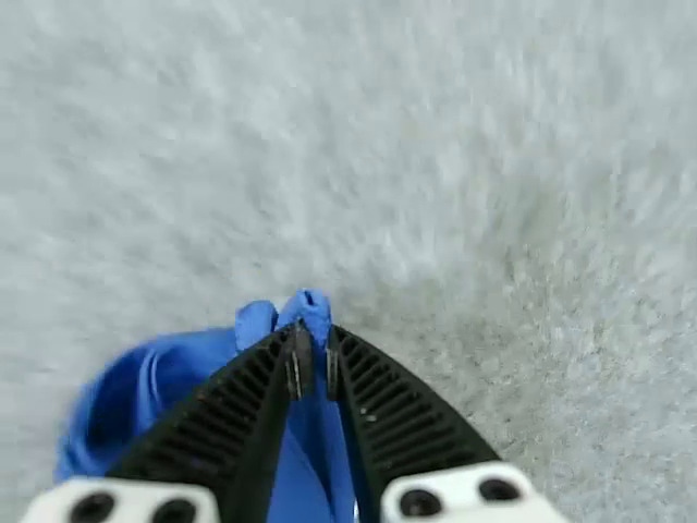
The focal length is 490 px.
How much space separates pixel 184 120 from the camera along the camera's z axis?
17.1 cm

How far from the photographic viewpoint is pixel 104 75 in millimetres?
164

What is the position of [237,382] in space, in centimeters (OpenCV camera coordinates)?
(-2.0, 2.6, 10.2)

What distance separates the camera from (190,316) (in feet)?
0.590

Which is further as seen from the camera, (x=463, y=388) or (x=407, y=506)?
(x=463, y=388)

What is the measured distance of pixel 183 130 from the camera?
0.561ft

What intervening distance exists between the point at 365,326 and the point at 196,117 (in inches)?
3.89

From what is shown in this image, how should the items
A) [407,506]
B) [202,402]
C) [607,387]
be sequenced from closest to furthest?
[407,506] < [202,402] < [607,387]

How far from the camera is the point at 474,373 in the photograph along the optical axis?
207 millimetres

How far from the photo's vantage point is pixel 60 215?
167mm

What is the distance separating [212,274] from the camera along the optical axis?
17.9cm

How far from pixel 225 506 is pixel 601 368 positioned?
194mm

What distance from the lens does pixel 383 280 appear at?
7.59 inches

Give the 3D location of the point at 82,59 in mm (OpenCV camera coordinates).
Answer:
(-83, -64, 162)

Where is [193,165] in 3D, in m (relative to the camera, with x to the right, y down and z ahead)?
(-0.050, -0.031, 0.173)

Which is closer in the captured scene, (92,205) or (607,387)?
(92,205)

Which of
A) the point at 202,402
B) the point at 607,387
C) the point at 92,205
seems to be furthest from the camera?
the point at 607,387

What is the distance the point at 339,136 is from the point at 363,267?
1.96 inches

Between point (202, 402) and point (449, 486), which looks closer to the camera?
point (449, 486)

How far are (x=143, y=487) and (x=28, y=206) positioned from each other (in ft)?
0.418

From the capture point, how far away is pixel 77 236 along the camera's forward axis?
0.169 m

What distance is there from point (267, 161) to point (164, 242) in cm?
4.6

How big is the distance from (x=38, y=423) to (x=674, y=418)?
0.264m
